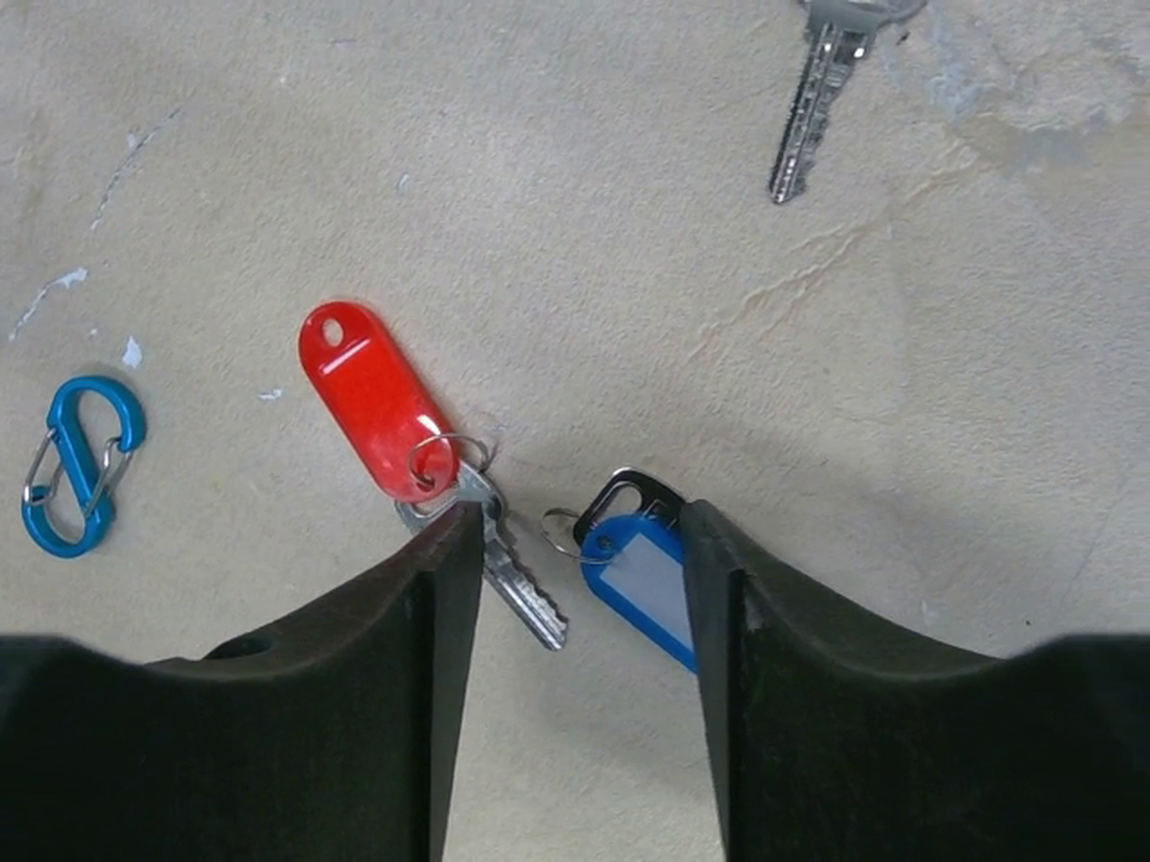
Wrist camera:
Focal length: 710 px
Operator: Length of the red-tagged key seen at (362, 376) (centimetres)?
Robot: 4.9 centimeters
Operator: From the camera, how far is the blue clip seen at (94, 480) (centimetres)?
Robot: 17.5 centimeters
Operator: In this picture, how far from the camera is the blue-tagged key seen at (636, 579) (centimetres)?
Robot: 15.6 centimeters
Operator: Camera-to-red-tagged key seen at (362, 376) range (centimetres)?
Robot: 15.6 centimeters
